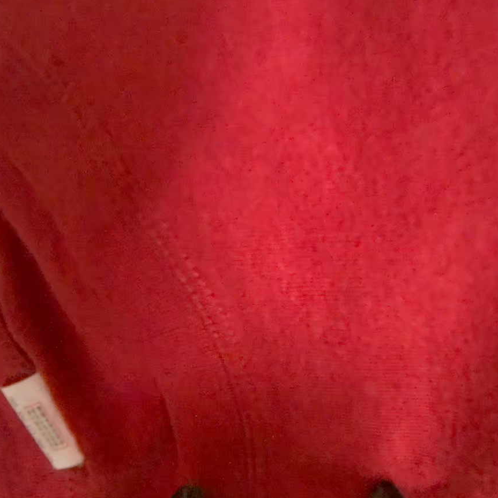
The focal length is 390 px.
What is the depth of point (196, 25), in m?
0.080
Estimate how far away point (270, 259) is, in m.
0.085
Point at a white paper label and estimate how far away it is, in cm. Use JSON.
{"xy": [29, 394], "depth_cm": 10.6}
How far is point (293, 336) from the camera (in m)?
0.088
